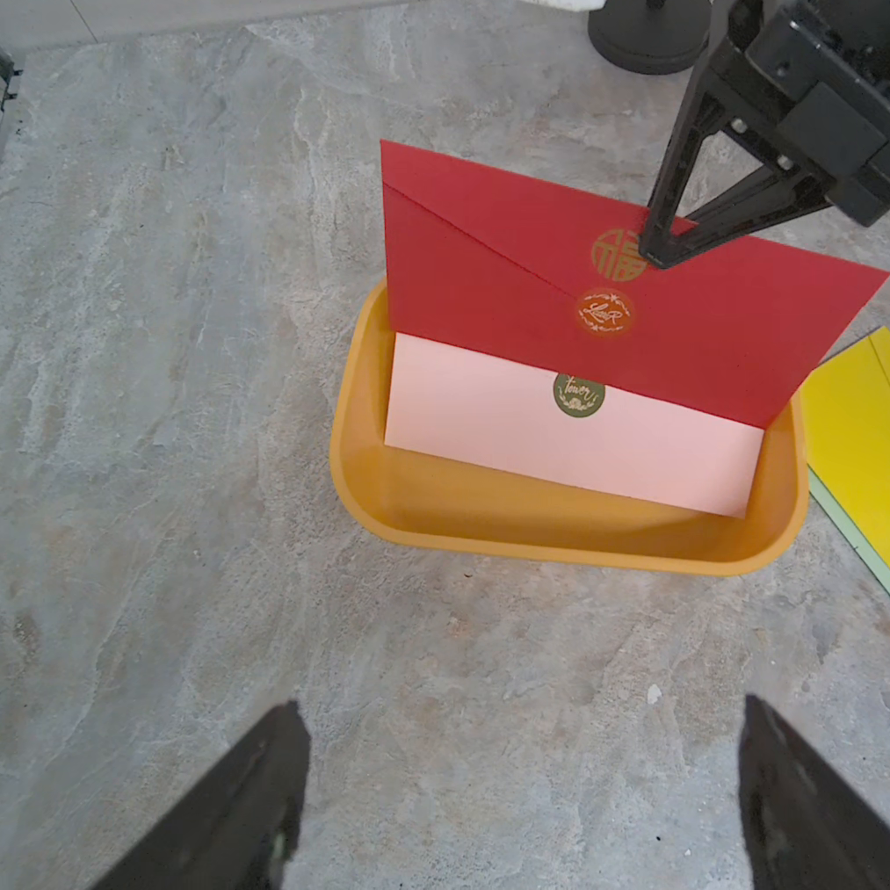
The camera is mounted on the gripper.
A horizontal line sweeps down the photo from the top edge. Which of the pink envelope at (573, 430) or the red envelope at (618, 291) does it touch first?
the red envelope

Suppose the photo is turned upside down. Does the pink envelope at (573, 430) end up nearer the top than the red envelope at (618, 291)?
yes

